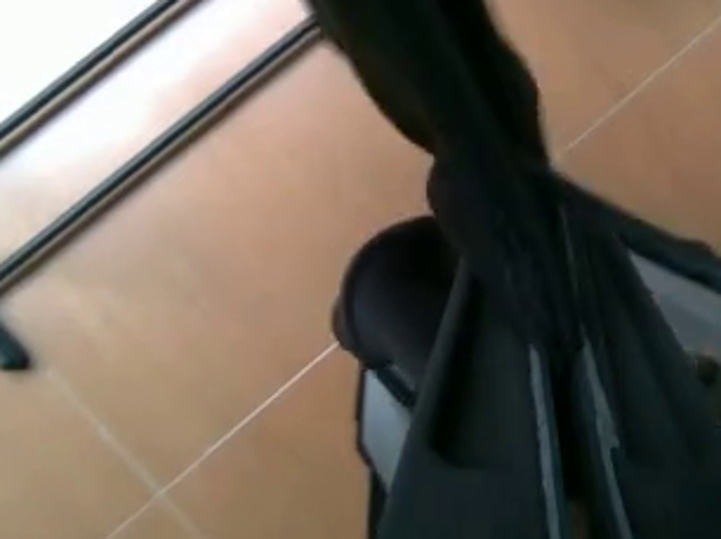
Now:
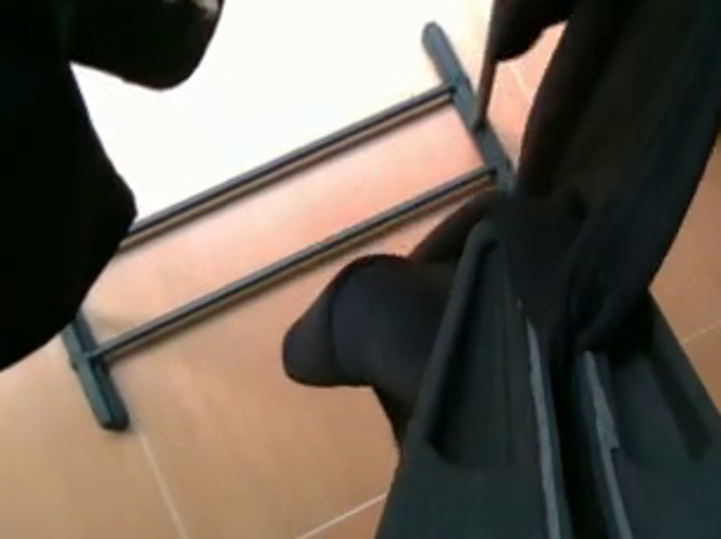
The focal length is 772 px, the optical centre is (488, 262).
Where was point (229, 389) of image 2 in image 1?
[124, 301]
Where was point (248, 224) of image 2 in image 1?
[91, 126]
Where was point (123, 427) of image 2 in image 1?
[24, 366]
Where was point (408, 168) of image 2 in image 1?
[247, 24]
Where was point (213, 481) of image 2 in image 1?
[135, 395]
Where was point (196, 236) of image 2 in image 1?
[39, 152]
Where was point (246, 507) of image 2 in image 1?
[176, 411]
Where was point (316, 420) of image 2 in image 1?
[225, 311]
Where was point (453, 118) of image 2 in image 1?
out of view
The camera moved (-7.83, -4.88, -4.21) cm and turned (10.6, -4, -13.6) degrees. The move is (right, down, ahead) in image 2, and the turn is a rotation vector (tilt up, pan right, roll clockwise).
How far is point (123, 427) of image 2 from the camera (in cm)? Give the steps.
Same point in image 1: (24, 366)
Lens distortion: too large to triangulate
Depth: about 111.9 cm
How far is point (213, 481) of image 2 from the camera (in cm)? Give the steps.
Same point in image 1: (135, 395)
Lens distortion: small
Corrected for the turn = (135, 395) rotated by (-10.6, 4, 13.6) degrees = (147, 457)
Disparity in x = 147 - 213 = -66 px
Pixels from centre = 147 - 488 = -341 px
Depth = (focal length * move right - pixels from centre * move ahead) / disparity = (772 * (-7.83) - (-341) * (-4.21)) / (-66) = (-6044.76 - 1435.61) / (-66) = -7480.37 / (-66) = 113.3 cm
